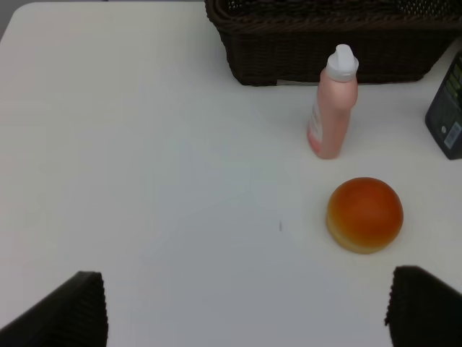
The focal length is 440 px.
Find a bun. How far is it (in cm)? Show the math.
Location: (364, 215)
Edges: (364, 178), (364, 254)
Size in pixels = 254 - 178 = 76 px
Physical size ~ 6.9 cm
Distance = focal length * physical size / size in pixels = 440 * 6.9 / 76 = 39.9 cm
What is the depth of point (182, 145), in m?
0.49
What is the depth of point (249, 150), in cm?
48.7
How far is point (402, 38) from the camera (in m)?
0.47
